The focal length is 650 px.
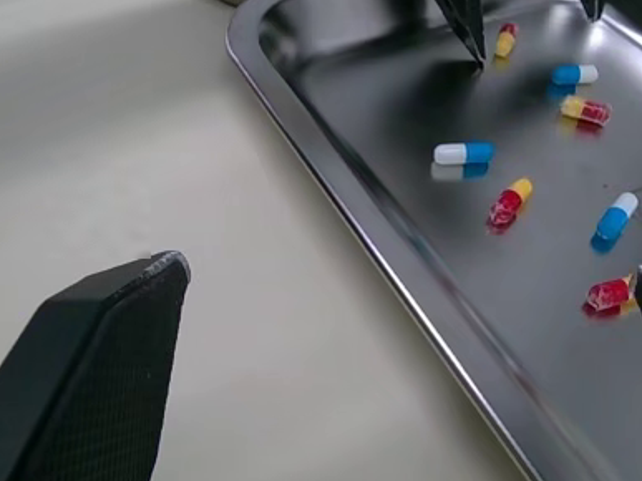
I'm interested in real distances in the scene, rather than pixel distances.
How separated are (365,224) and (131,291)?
0.105 m

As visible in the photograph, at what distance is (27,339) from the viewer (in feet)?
0.229

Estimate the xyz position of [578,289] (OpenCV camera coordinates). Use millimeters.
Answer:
(79, 15, 194)

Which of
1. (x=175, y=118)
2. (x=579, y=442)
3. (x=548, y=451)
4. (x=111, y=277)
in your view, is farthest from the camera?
(x=175, y=118)

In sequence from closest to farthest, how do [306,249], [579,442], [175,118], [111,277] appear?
[111,277]
[579,442]
[306,249]
[175,118]

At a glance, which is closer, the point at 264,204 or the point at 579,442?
the point at 579,442

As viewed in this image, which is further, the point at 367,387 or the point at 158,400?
the point at 367,387

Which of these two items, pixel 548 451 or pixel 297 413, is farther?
pixel 297 413

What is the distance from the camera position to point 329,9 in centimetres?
27.4

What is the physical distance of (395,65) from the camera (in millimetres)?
268

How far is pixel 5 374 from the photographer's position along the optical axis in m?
0.066

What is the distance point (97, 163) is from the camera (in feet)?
0.748

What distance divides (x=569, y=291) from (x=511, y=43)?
0.428 feet

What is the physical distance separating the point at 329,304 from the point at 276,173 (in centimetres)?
5.7

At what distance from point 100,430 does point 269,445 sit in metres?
0.096

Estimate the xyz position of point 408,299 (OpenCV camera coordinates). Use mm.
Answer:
(22, 15, 163)

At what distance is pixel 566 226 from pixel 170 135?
143 mm

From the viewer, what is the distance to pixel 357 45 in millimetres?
276

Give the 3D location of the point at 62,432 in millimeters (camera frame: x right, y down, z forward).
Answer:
(-24, 18, 62)

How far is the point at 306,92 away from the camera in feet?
0.835

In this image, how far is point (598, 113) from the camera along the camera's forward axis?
24.5 centimetres

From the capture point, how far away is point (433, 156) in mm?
233

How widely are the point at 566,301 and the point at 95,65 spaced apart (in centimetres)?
20.2
